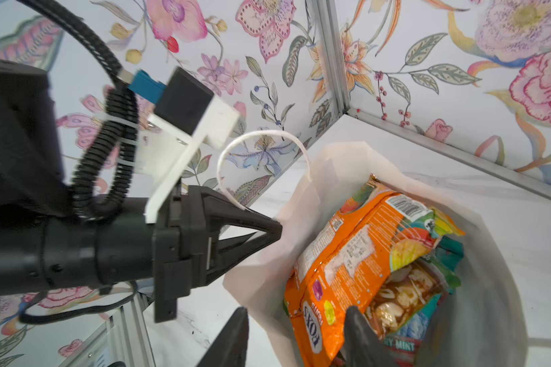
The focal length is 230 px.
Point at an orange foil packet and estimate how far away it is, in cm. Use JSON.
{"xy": [384, 229], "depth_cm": 17.4}
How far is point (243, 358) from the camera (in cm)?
8.8
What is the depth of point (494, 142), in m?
0.438
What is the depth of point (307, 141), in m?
0.698
